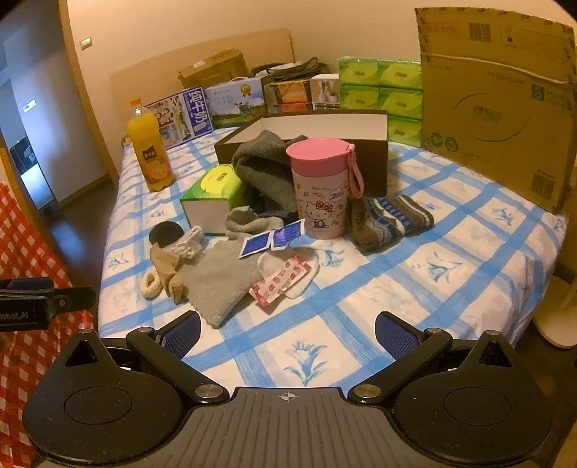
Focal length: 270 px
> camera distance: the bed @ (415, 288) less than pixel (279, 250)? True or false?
True.
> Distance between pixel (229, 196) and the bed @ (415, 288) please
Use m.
Approximately 0.305 m.
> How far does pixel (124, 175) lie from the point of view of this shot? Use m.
Approximately 0.893 m.
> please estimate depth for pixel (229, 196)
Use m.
Approximately 0.417 m.
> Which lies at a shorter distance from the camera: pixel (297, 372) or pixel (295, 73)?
Pixel (297, 372).
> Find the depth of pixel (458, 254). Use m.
Approximately 0.341 m.
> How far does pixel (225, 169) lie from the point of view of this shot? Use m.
Approximately 0.487 m.
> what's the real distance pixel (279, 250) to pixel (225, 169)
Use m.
Approximately 0.218 m.
